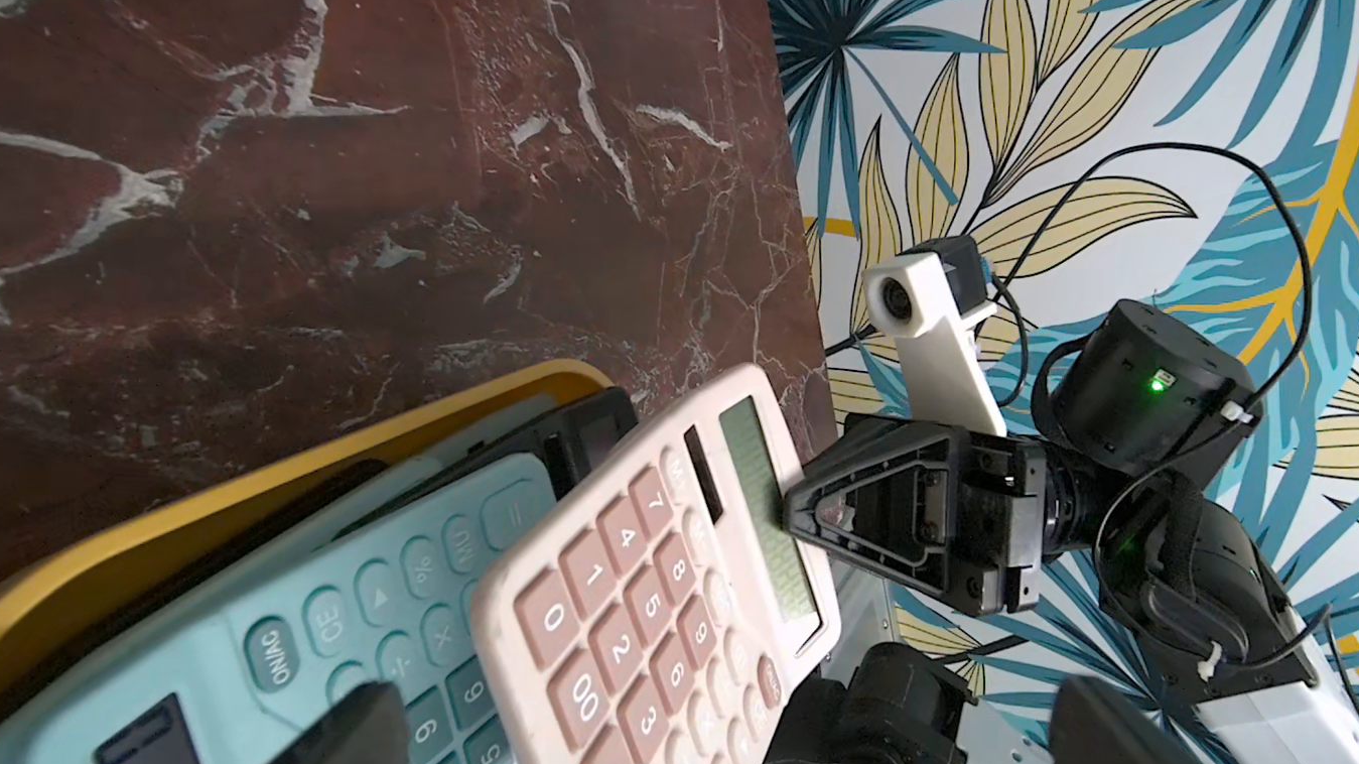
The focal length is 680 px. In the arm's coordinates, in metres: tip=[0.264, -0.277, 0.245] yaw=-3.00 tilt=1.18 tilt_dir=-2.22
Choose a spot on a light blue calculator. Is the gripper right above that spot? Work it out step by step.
Light blue calculator: at (167, 718)
Where the gripper would land: (217, 622)
Error right in the picture: about -0.008 m
Error up in the picture: about -0.018 m
Picture right, in the arm's axes = (cos(yaw), sin(yaw)) = (cos(-3.00), sin(-3.00)) = (-0.990, -0.141)
Picture up, in the arm's axes = (-sin(yaw), cos(yaw)) = (0.141, -0.990)
Move = error right * picture right + error up * picture up = -0.008 * (-0.990, -0.141) + (-0.018) * (0.141, -0.990) = (0.005, 0.019) m
Goal = tip + move = (0.264, -0.277) + (0.005, 0.019) = (0.269, -0.258) m
Distance to move = sqrt(0.005^2 + 0.019^2) = 0.01965 m
Lined up (within 0.02 m)? 0.01965 < 0.02, so yes
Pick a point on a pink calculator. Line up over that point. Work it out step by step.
Pink calculator: at (658, 617)
Where the gripper would land: (217, 622)
Error right in the picture: about 0.080 m
Error up in the picture: about -0.003 m
Picture right, in the arm's axes = (cos(yaw), sin(yaw)) = (cos(-3.00), sin(-3.00)) = (-0.990, -0.141)
Picture up, in the arm's axes = (-sin(yaw), cos(yaw)) = (0.141, -0.990)
Move = error right * picture right + error up * picture up = 0.080 * (-0.990, -0.141) + (-0.003) * (0.141, -0.990) = (-0.080, -0.008) m
Goal = tip + move = (0.264, -0.277) + (-0.080, -0.008) = (0.184, -0.285) m
Distance to move = sqrt((-0.080)^2 + (-0.008)^2) = 0.080 m
Lined up before the move (within 0.02 m)? 0.080 >= 0.02, so no
